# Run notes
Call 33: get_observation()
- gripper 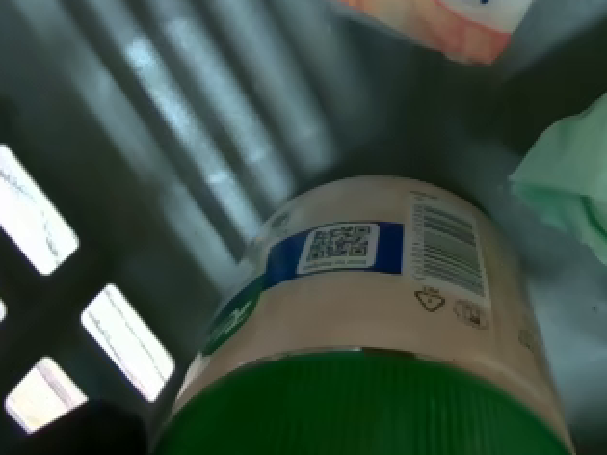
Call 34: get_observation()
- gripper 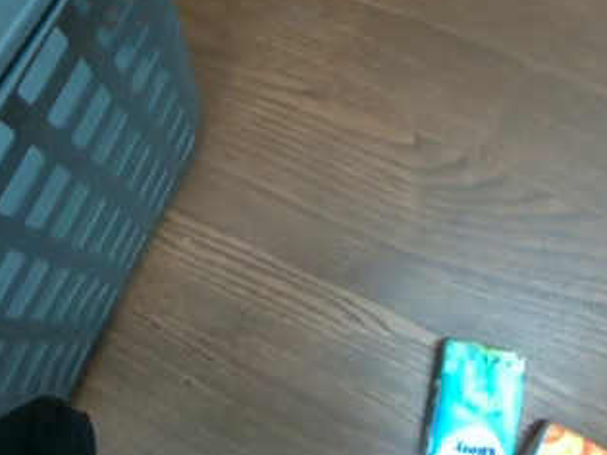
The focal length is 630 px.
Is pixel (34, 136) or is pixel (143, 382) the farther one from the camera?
pixel (143, 382)
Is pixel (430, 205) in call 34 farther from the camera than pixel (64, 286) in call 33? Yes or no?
yes
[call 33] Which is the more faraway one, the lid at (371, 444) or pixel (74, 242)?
pixel (74, 242)
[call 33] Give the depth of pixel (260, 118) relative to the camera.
135 mm
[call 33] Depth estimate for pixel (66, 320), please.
137 mm
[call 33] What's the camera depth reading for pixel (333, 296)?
87 mm
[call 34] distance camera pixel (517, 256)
421 mm
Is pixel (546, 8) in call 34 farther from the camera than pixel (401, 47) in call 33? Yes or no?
yes
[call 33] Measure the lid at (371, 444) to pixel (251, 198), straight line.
87 mm
